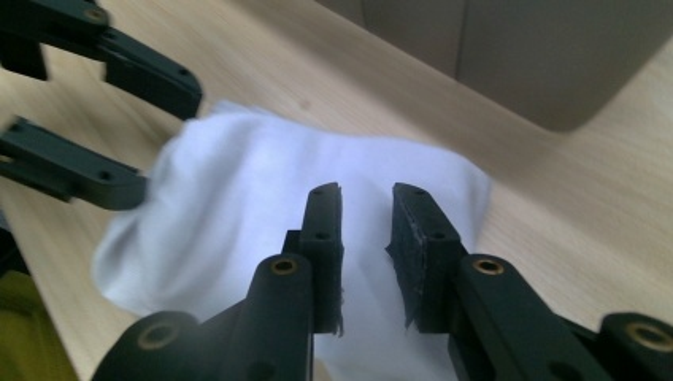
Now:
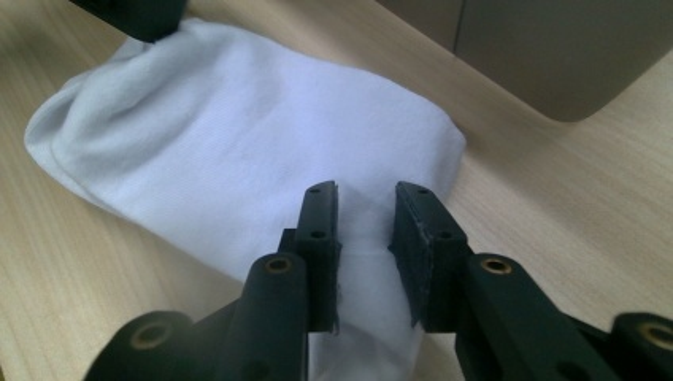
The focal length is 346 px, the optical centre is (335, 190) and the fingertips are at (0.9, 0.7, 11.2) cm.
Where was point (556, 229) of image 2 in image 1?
[564, 228]
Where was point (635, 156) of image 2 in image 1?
[628, 157]
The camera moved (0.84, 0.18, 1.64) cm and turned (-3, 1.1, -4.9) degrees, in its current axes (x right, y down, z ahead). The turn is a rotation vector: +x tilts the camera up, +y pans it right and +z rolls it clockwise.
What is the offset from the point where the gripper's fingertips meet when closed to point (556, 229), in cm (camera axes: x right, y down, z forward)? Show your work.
In image 1: (564, 228)
Lens distortion: small
With the camera's turn undone = (564, 228) rotated by (3, -1.1, 4.9) degrees = (550, 228)
Disparity in x = 550 - 556 = -6 px, too small to triangulate
Depth ≈ 11.5 cm
Right of the camera = (x - centre x) · depth / focal length = (556 - 335) · 11.5 / 346 = 7.3 cm
Down from the camera = (y - centre y) · depth / focal length = (229 - 190) · 11.5 / 346 = 1.3 cm
From the fingertips = (right, down, depth) - fingertips = (7.3, 1.3, 11.5) - (0.9, 0.7, 11.2) = (6.4, 0.6, 0.3) cm
Between the fingers? no
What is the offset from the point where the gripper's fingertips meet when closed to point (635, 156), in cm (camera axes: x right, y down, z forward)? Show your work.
In image 1: (628, 157)
Lens distortion: small
With the camera's turn undone = (628, 157) rotated by (3, -1.1, 4.9) degrees = (621, 164)
Disparity in x = 621 - 635 = -14 px
Pixels from centre = 621 - 335 = 286 px
Depth = (focal length · move right - pixels from centre · move ahead) / disparity = (346 · 0.84 - 286 · 1.64) / (-14) = (290.64 - 469.04) / (-14) = -178.4 / (-14) = 12.7 cm
Right of the camera = (x - centre x) · depth / focal length = (635 - 335) · 12.7 / 346 = 11.0 cm
Down from the camera = (y - centre y) · depth / focal length = (156 - 190) · 12.7 / 346 = -1.2 cm
From the fingertips = (right, down, depth) - fingertips = (11.0, -1.2, 12.7) - (0.9, 0.7, 11.2) = (10.1, -1.9, 1.5) cm
Between the fingers? no
